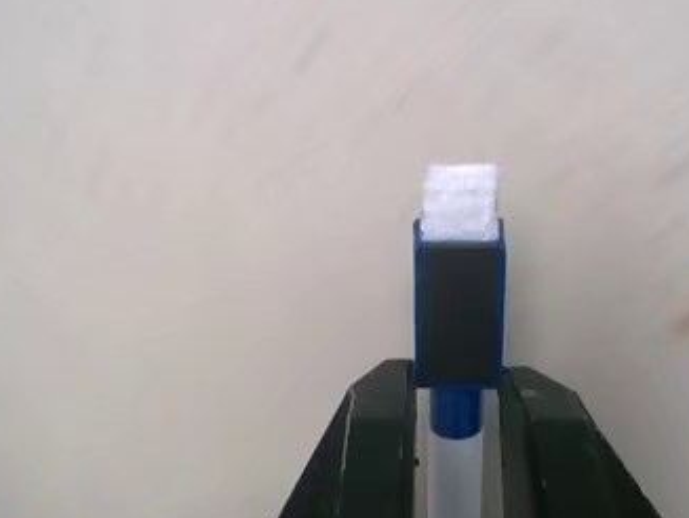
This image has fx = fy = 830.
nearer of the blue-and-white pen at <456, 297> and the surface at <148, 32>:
blue-and-white pen at <456, 297>
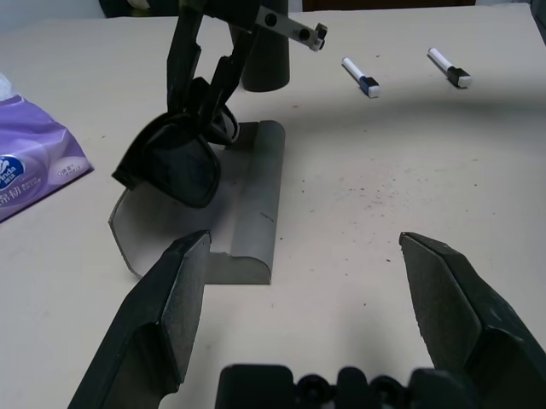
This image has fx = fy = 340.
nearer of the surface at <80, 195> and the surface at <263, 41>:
surface at <80, 195>
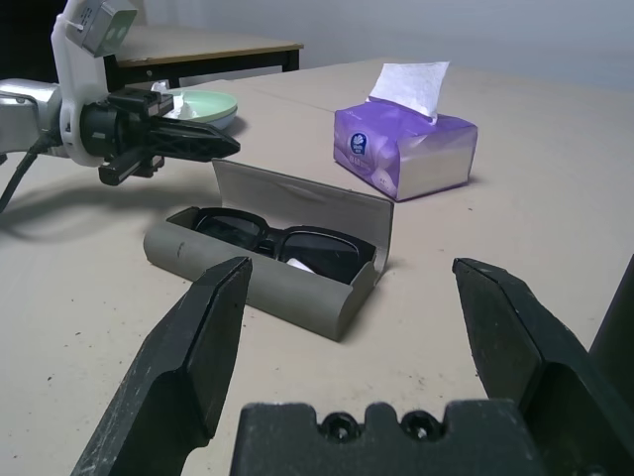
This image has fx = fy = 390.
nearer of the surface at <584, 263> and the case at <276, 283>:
case at <276, 283>
